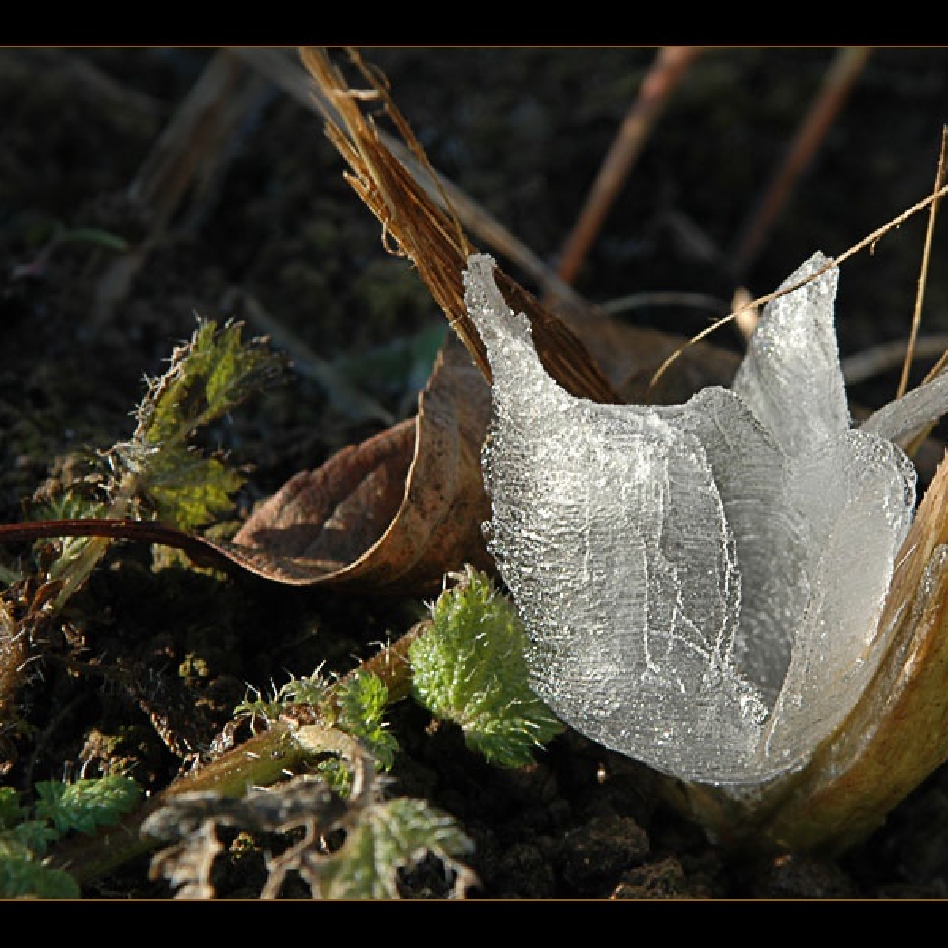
Seen from the camera, the curled dry leaf @ (x=424, y=480) lies at a depth of 24.8 cm.
The distance between the lens and the green leafy plant @ (x=24, y=611) is 24.6 cm.
Looking through the camera, the translucent ice shell @ (x=701, y=540) is about 23.1 cm away.
